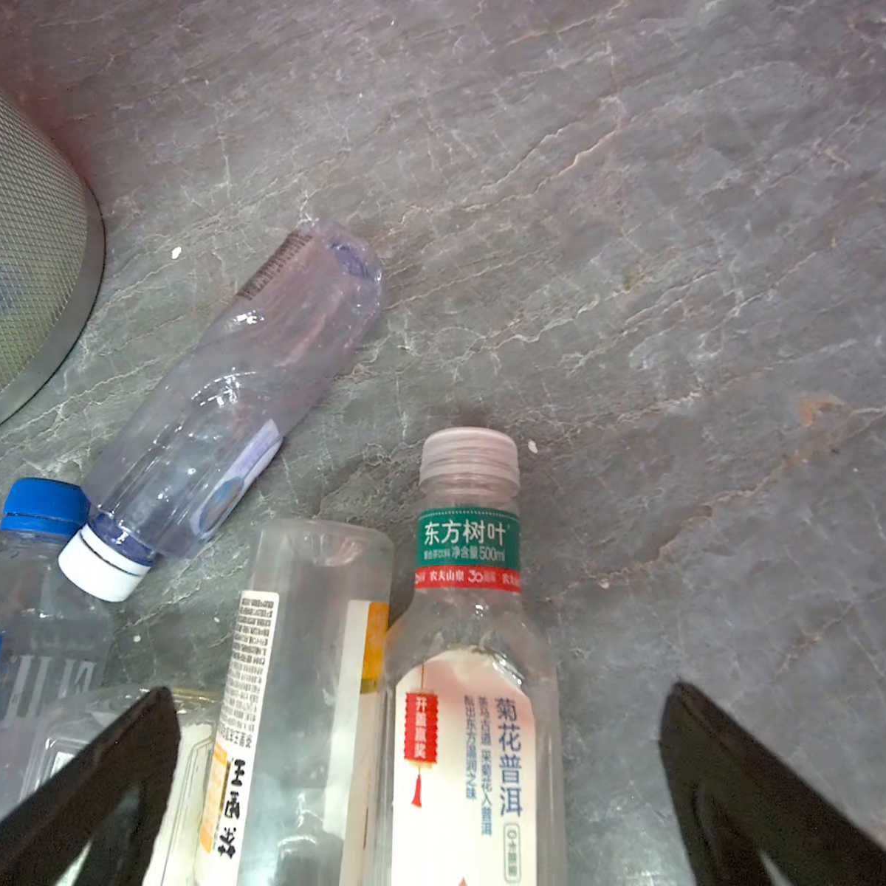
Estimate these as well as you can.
At its longest, the blue-labelled bottle @ (173,475) measures roughly 18 centimeters.
The depth of the blue-labelled bottle @ (173,475) is 20 centimeters.
For the blue-labelled bottle @ (173,475), the width is 6 centimeters.
Between the white cap @ (99,570) and the green-collared bottle @ (468,825), the lens is nearest to the green-collared bottle.
